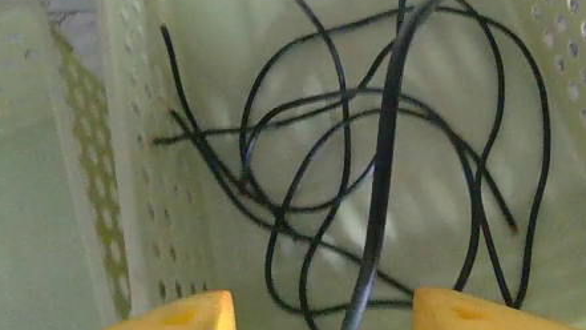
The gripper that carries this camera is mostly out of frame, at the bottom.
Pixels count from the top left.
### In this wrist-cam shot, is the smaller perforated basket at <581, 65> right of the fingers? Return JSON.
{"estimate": true}

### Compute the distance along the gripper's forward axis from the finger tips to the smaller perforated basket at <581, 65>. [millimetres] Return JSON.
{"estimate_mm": 155}

